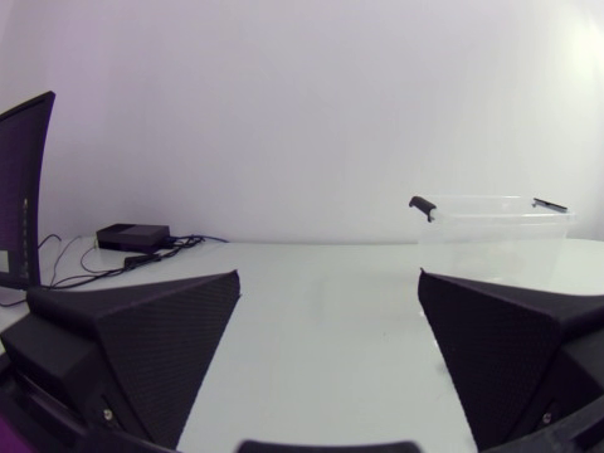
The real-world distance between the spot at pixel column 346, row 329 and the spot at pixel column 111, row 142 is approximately 0.968 metres.
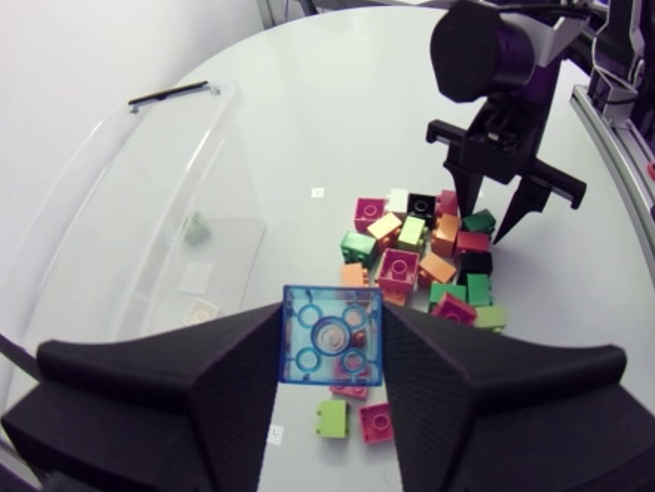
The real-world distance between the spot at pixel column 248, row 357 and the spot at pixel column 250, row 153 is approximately 0.459 metres.
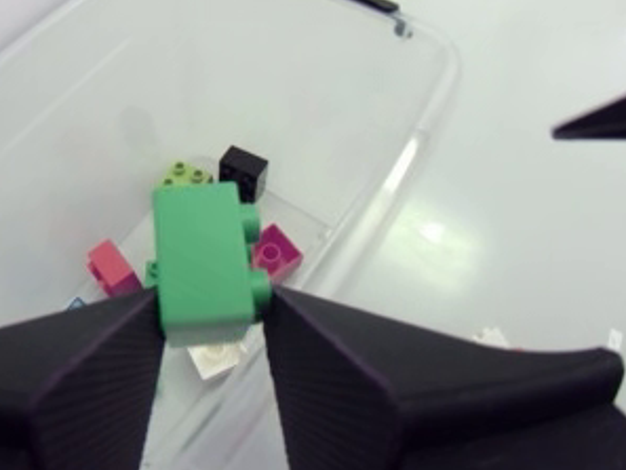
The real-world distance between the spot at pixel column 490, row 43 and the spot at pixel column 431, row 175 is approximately 0.219 metres.
